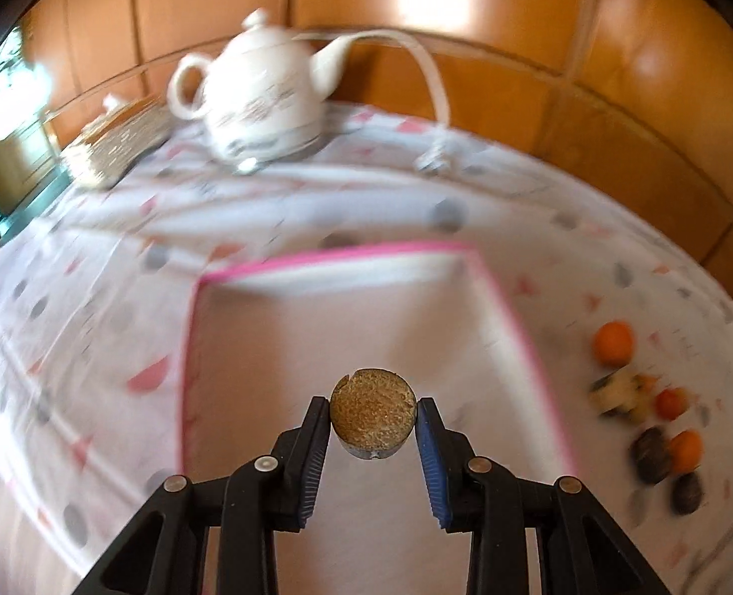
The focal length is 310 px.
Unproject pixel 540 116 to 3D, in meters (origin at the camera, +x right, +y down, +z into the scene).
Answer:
(0.227, -0.246, 0.308)

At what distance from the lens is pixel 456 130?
362mm

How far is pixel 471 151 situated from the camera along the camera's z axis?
1.173ft

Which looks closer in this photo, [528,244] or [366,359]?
[366,359]

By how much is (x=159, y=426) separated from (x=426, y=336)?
0.585 ft

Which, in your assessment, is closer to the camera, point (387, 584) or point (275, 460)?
point (275, 460)

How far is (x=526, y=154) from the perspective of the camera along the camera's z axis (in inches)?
14.01

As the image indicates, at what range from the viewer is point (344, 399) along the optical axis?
101 millimetres

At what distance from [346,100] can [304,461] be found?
0.46 m

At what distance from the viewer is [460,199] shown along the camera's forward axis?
257 millimetres

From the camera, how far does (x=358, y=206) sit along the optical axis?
0.846 feet

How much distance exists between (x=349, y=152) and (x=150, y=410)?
1.103 feet

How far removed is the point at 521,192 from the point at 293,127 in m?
0.28

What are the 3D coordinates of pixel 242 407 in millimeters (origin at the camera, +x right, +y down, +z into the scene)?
(-70, 61, 155)

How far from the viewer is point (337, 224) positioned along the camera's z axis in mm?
256

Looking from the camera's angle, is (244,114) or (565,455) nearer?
(565,455)

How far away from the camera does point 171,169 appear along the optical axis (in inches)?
13.12
